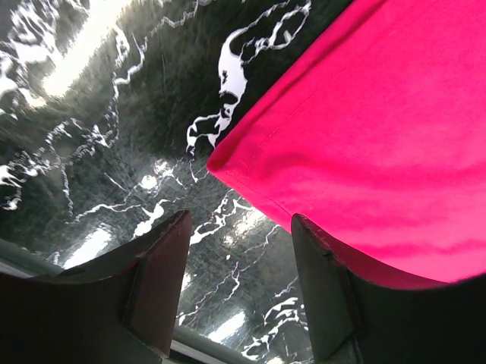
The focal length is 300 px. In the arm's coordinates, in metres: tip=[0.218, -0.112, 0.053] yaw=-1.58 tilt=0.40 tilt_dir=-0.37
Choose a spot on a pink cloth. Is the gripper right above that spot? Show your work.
Pink cloth: pixel (363, 143)
Where the gripper would land: (231, 184)
Offset right in the picture ≈ 0.083 m
Offset up in the picture ≈ 0.024 m
Picture right, in the arm's axes = (cos(yaw), sin(yaw)) = (cos(-1.58), sin(-1.58)) = (-0.009, -1.000)
Picture up, in the arm's axes = (-sin(yaw), cos(yaw)) = (1.000, -0.009)
Move = offset right × picture right + offset up × picture up = 0.083 × (-0.009, -1.000) + 0.024 × (1.000, -0.009) = (0.023, -0.083) m
Goal = tip + move = (0.218, -0.112) + (0.023, -0.083) = (0.241, -0.195) m
Length of the move = √(0.023² + (-0.083)²) = 0.086 m
Lined up (within 0.02 m)? 0.086 ≥ 0.02, so no
